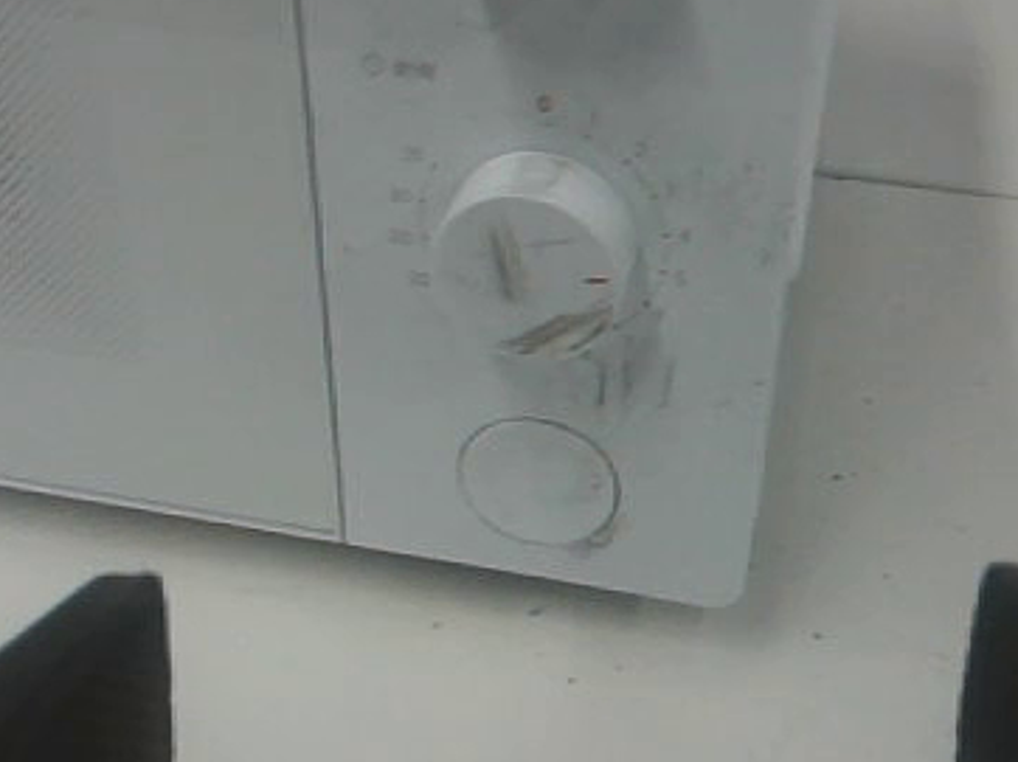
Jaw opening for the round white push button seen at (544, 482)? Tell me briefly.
Just about 3.6 cm.
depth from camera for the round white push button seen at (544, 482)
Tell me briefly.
Approximately 30.6 cm.
